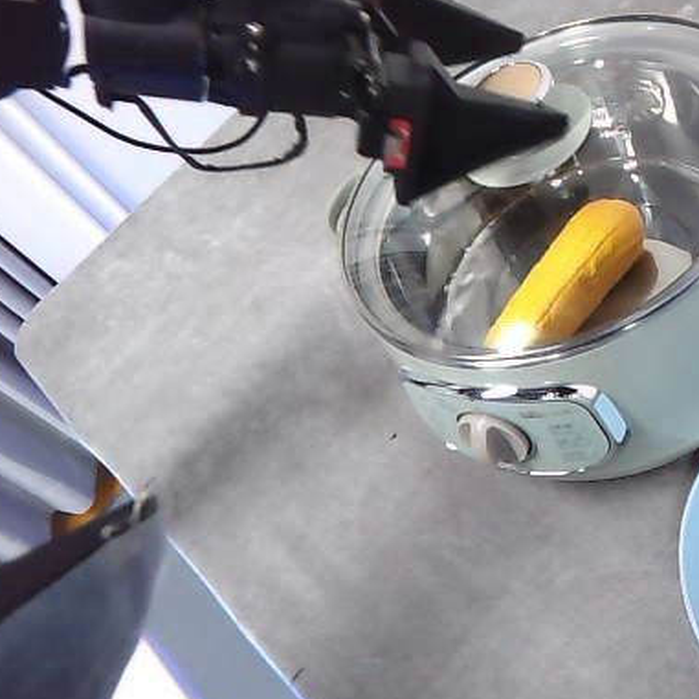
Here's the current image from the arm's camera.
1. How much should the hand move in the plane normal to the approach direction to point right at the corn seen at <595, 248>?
The gripper should go 3.1in to the right and 1.5in down.
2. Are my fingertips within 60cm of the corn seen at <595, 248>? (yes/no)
Yes
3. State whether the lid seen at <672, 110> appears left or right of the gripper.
Right, that's it.
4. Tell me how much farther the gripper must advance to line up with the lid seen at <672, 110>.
That'd be 14.8in.
